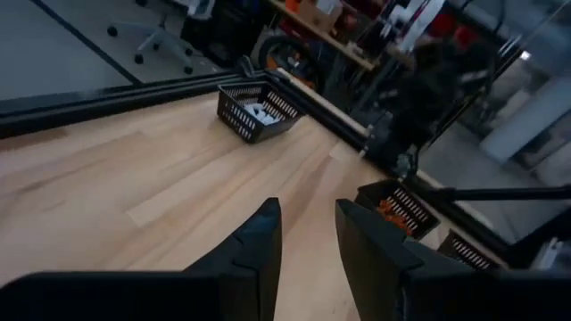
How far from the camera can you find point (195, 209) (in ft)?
1.10

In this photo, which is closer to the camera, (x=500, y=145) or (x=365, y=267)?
(x=365, y=267)

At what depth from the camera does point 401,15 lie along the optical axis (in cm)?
275.3

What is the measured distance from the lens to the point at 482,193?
0.66 metres

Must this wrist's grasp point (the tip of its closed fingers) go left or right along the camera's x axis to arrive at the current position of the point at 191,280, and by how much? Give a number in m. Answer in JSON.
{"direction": "left", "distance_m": 0.022}

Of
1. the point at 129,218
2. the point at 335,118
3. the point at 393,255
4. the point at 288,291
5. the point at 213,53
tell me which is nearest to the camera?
the point at 393,255

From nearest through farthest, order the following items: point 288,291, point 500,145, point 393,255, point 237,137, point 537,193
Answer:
1. point 393,255
2. point 288,291
3. point 237,137
4. point 537,193
5. point 500,145

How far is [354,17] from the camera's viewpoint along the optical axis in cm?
280.2

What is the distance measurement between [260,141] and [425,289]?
0.46 meters

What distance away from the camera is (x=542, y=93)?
3574mm

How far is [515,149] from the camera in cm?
380.7

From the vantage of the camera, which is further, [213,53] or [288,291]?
[213,53]

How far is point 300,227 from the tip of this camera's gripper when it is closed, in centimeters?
29.9

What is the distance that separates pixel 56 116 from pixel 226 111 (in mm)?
232

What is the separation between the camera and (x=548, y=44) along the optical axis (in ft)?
10.86

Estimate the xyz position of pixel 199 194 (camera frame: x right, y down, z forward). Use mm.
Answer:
(-108, 39, 354)

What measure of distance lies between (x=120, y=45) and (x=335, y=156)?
2.27 m

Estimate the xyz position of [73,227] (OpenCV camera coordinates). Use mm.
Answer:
(-189, 57, 253)

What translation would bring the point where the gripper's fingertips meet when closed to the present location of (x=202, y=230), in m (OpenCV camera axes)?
(-0.104, 0.055, 0.209)

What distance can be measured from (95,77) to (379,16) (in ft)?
8.47

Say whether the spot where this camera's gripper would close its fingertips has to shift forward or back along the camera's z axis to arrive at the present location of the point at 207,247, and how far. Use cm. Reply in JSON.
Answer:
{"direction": "forward", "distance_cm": 19.6}

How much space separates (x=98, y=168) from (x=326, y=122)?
0.52m

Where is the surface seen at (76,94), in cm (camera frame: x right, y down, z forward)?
(-26.2, -8.5, 35.5)

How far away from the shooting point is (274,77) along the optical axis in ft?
2.53

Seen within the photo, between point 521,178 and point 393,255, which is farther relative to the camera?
point 521,178

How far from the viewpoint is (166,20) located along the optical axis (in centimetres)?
272.5

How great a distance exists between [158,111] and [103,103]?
0.08 meters
